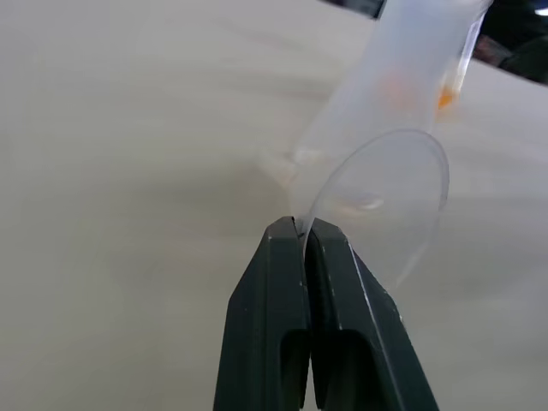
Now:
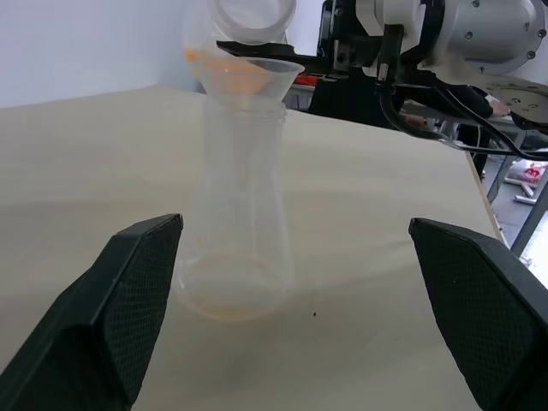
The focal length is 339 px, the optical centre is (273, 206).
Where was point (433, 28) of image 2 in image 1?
out of view
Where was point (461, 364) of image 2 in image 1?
on the gripper
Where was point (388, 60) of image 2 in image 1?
out of view
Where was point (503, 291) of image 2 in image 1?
on the gripper
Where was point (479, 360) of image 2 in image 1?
on the gripper
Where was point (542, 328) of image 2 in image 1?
on the gripper
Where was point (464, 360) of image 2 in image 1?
on the gripper
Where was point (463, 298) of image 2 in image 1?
on the gripper
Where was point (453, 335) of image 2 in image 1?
on the gripper
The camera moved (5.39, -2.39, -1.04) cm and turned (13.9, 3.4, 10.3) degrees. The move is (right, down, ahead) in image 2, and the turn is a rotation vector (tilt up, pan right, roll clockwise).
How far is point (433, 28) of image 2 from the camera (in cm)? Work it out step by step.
Match in image 1: out of view, so can't triangulate
Depth by eye: about 20.5 cm
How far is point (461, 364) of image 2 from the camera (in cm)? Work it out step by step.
Match in image 1: it moves with the camera, so can't triangulate
Depth by eye: about 7.4 cm
